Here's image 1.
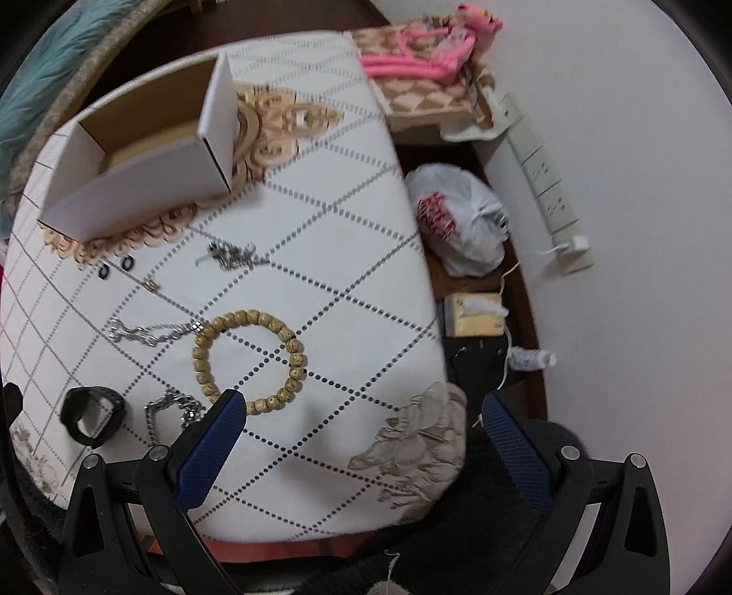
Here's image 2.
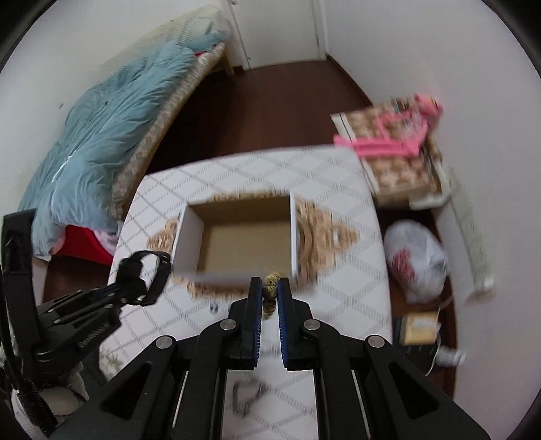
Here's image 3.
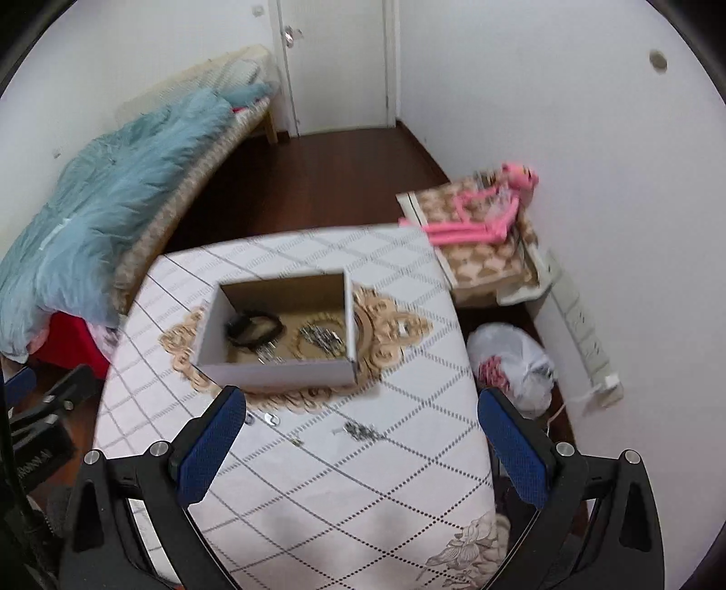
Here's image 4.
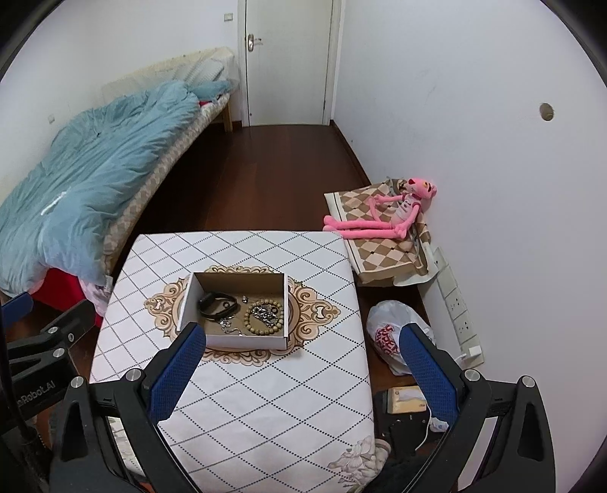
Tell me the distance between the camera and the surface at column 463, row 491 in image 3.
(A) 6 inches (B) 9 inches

(B)

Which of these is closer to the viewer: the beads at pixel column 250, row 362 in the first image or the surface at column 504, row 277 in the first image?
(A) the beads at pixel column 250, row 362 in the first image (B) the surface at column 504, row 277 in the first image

(A)

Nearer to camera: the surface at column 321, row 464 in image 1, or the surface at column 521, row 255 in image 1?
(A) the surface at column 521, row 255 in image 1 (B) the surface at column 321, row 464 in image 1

(B)

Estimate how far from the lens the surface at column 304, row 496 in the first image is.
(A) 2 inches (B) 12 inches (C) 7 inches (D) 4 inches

(C)

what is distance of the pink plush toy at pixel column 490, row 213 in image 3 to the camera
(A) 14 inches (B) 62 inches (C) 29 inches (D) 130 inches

(C)

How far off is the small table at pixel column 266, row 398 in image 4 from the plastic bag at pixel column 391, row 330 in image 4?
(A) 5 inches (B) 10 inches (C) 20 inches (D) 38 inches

(C)

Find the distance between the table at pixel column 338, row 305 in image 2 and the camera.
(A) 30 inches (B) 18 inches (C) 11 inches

(C)

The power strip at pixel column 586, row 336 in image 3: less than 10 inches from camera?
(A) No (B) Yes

(A)

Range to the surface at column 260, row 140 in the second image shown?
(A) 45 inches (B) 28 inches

(A)

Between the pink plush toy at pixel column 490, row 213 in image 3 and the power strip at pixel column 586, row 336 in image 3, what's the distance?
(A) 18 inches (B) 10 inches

(A)

